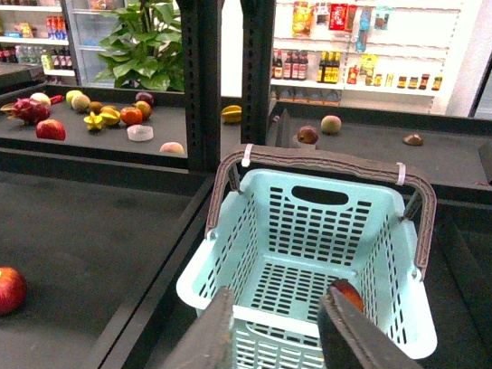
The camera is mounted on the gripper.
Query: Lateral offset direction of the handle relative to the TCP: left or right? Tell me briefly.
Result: The lateral correction needed for the handle is to the right.
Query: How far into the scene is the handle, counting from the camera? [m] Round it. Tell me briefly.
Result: The handle lies at roughly 0.46 m from the camera.
